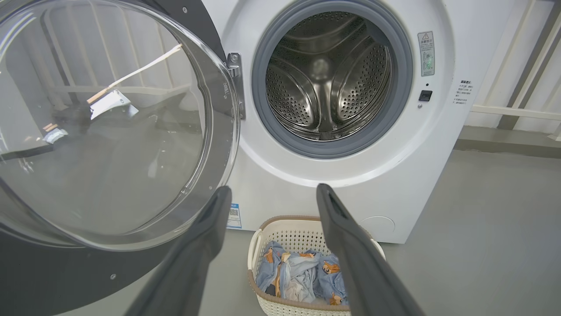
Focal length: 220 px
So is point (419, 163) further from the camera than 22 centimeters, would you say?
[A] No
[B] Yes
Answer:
[B] Yes
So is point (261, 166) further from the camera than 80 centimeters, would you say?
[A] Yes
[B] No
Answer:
[B] No
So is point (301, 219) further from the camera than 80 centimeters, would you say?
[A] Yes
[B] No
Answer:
[B] No
